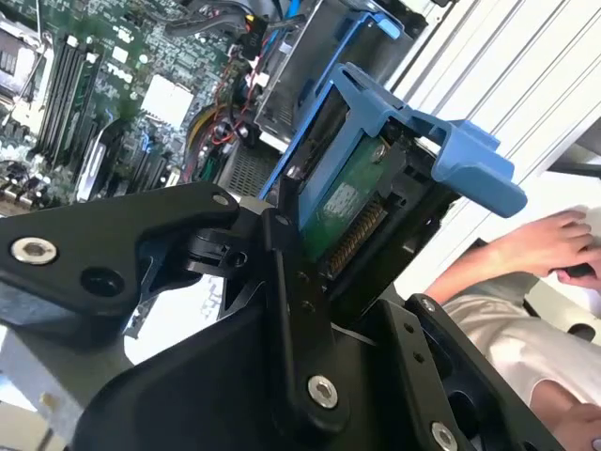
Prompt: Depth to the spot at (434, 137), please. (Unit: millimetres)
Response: 104 mm.

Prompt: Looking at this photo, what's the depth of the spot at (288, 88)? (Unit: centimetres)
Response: 40.9 cm.

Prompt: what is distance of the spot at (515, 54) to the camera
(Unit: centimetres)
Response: 40.0 cm.

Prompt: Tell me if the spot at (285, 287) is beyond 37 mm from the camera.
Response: Yes.

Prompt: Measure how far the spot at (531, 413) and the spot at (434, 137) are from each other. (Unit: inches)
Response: 2.9 in.

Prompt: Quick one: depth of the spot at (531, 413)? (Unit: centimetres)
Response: 9.1 cm.

